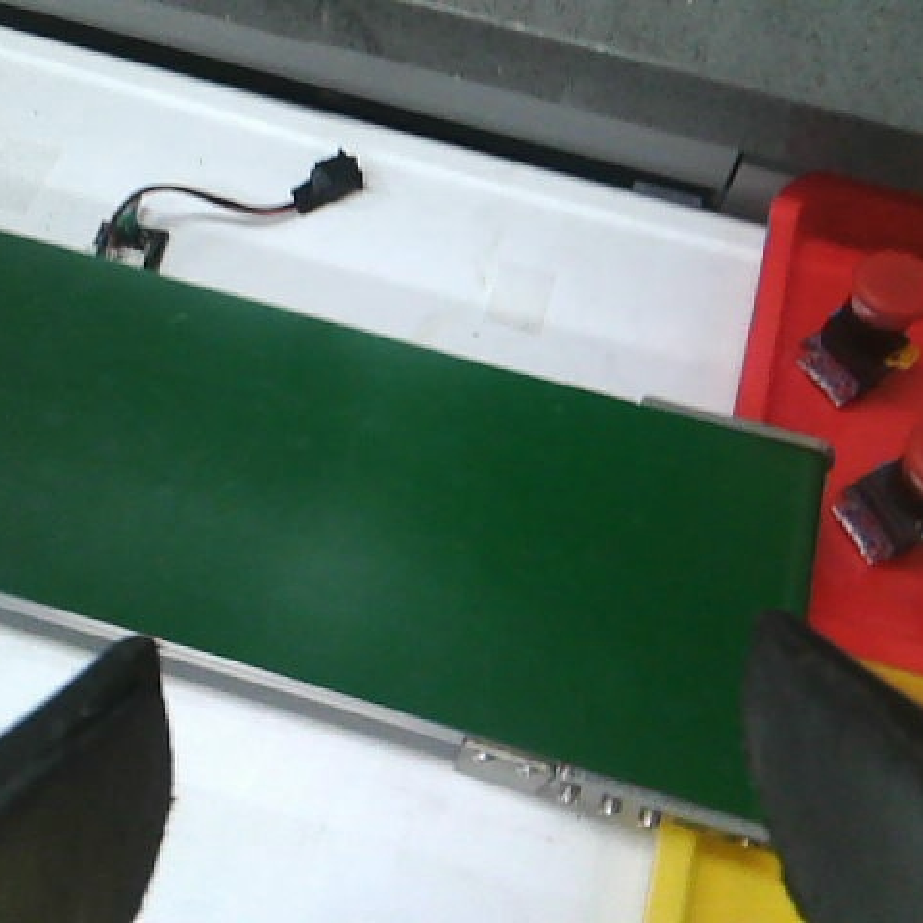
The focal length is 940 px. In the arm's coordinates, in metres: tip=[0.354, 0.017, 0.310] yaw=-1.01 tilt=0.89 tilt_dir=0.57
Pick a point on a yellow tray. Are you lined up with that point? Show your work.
Yellow tray: pixel (706, 887)
Where the gripper would land if it went straight down: (473, 899)
Error right in the picture ≈ 0.090 m
Error up in the picture ≈ 0.002 m
Picture right, in the arm's axes = (cos(yaw), sin(yaw)) = (cos(-1.01), sin(-1.01)) = (0.532, -0.847)
Picture up, in the arm's axes = (-sin(yaw), cos(yaw)) = (0.847, 0.532)
Move = error right * picture right + error up * picture up = 0.090 * (0.532, -0.847) + 0.002 * (0.847, 0.532) = (0.050, -0.075) m
New position = tip + move = (0.354, 0.017) + (0.050, -0.075) = (0.404, -0.058) m
Length of the move = sqrt(0.050^2 + (-0.075)^2) = 0.090 m
Lined up (within 0.02 m)? 0.090 >= 0.02, so no
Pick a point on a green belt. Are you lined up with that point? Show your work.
Green belt: pixel (281, 481)
Where the gripper would land if it went straight down: (473, 899)
Error right in the picture ≈ -0.070 m
Error up in the picture ≈ 0.141 m
Picture right, in the arm's axes = (cos(yaw), sin(yaw)) = (cos(-1.01), sin(-1.01)) = (0.532, -0.847)
Picture up, in the arm's axes = (-sin(yaw), cos(yaw)) = (0.847, 0.532)
Move = error right * picture right + error up * picture up = -0.070 * (0.532, -0.847) + 0.141 * (0.847, 0.532) = (0.082, 0.134) m
New position = tip + move = (0.354, 0.017) + (0.082, 0.134) = (0.436, 0.151) m
Length of the move = sqrt(0.082^2 + 0.134^2) = 0.157 m
Lined up (within 0.02 m)? 0.157 >= 0.02, so no
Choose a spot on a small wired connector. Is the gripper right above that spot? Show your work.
Small wired connector: pixel (318, 183)
Where the gripper would land if it went straight down: (473, 899)
Error right in the picture ≈ -0.072 m
Error up in the picture ≈ 0.343 m
Picture right, in the arm's axes = (cos(yaw), sin(yaw)) = (cos(-1.01), sin(-1.01)) = (0.532, -0.847)
Picture up, in the arm's axes = (-sin(yaw), cos(yaw)) = (0.847, 0.532)
Move = error right * picture right + error up * picture up = -0.072 * (0.532, -0.847) + 0.343 * (0.847, 0.532) = (0.252, 0.243) m
New position = tip + move = (0.354, 0.017) + (0.252, 0.243) = (0.606, 0.260) m
Length of the move = sqrt(0.252^2 + 0.243^2) = 0.350 m
Lined up (within 0.02 m)? 0.350 >= 0.02, so no
